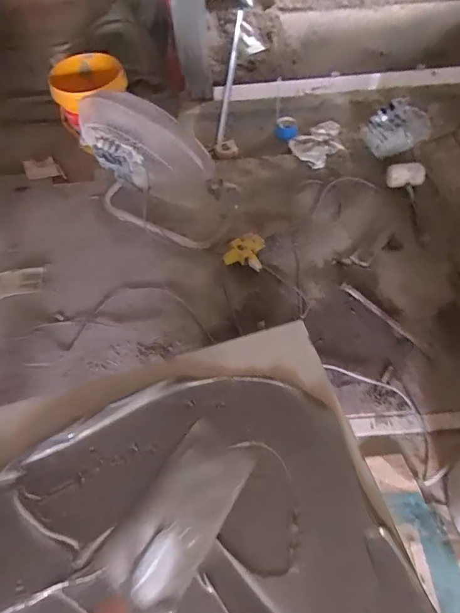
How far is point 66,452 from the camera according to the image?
1.740 ft

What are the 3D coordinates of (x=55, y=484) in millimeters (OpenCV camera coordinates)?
(-227, 231, 506)

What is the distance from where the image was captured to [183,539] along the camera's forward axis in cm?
40.9

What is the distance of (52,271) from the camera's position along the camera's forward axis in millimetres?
1123

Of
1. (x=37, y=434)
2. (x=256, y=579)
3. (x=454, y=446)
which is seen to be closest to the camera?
(x=256, y=579)

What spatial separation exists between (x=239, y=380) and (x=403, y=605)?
31.6 centimetres

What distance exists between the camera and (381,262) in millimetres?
1122

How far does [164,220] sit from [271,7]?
57.14 inches

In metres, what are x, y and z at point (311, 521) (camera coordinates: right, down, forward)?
(0.098, 0.260, 0.473)

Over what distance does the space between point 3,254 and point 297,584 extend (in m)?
1.127

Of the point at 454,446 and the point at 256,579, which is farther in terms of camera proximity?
the point at 454,446

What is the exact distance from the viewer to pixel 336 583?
1.472 ft

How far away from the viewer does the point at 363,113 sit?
54.43 inches

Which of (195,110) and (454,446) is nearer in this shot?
(454,446)

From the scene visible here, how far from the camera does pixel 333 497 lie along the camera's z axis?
478 mm

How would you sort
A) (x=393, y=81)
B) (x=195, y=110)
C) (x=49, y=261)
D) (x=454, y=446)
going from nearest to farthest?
(x=454, y=446) < (x=49, y=261) < (x=195, y=110) < (x=393, y=81)

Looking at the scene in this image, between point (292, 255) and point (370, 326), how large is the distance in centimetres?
29.2

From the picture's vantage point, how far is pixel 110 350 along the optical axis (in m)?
0.989

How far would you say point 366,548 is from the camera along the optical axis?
0.459m

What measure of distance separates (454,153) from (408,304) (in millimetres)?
721

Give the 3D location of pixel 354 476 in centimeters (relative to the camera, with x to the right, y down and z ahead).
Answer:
(15.5, 21.2, 48.5)

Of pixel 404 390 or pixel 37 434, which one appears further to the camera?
pixel 404 390

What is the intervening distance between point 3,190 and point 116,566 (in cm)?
128.4
